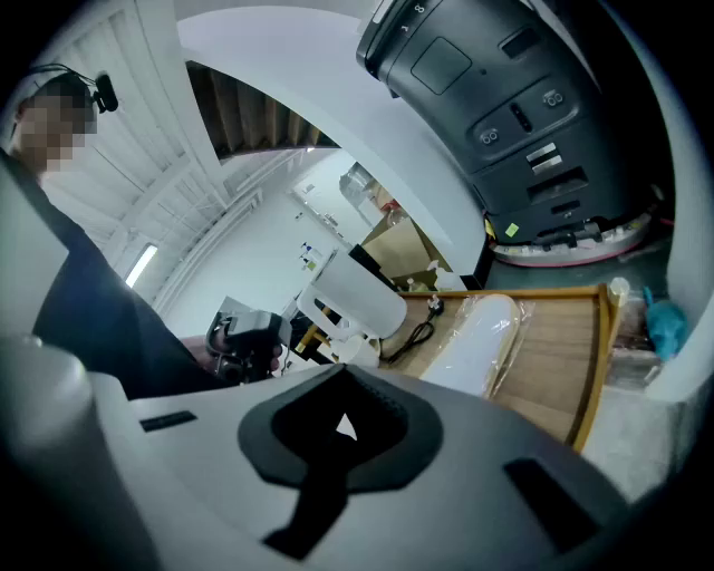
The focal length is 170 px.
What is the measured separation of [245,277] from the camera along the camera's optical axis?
2.724 meters

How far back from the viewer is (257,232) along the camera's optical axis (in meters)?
2.858

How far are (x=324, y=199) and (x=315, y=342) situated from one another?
3.326 metres

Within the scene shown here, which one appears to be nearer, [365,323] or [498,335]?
[498,335]

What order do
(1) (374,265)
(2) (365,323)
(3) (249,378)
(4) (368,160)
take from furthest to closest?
(1) (374,265), (4) (368,160), (2) (365,323), (3) (249,378)

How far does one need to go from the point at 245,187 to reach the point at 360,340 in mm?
3094

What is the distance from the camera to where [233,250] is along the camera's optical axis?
2.703 metres

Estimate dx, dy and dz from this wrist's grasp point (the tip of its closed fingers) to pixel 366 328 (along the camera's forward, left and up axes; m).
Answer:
(0.332, -0.053, -0.062)

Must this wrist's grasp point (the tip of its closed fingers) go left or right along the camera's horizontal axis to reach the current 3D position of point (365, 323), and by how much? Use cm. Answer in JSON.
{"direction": "right", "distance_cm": 4.9}

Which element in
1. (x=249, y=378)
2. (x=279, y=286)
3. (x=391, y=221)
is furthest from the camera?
(x=279, y=286)

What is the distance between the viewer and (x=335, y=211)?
3286 mm

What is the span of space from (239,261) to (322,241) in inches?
63.24

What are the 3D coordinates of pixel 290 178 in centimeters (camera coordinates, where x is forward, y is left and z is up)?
(307.2, 121.2, 221.4)

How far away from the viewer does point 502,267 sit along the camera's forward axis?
625 millimetres

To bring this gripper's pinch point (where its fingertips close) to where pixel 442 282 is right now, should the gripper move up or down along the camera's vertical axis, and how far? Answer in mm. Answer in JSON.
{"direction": "up", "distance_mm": 63}

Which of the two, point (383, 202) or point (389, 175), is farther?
point (383, 202)

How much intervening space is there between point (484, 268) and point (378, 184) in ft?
3.199

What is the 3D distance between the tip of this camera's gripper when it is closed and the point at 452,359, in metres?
0.210

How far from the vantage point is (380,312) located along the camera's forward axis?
42.4cm

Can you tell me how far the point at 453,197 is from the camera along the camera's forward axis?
620 mm

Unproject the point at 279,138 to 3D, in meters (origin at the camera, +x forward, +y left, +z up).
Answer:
(1.634, 0.871, 1.841)

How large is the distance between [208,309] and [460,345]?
11.561 feet

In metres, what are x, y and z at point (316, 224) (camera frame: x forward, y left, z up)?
(3.199, 0.647, 1.199)

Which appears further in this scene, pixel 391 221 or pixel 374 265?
pixel 391 221

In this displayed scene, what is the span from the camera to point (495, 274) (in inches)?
25.37

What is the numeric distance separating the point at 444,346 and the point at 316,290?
294mm

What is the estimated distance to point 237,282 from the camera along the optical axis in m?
2.671
